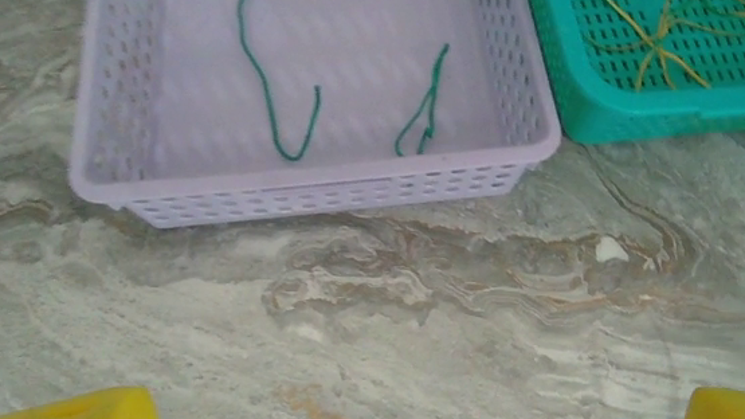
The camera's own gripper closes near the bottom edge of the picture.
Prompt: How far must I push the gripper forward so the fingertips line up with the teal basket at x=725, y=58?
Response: About 352 mm

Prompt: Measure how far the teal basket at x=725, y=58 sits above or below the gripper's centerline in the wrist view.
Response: 10 mm up

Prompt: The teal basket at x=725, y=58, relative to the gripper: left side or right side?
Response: Right

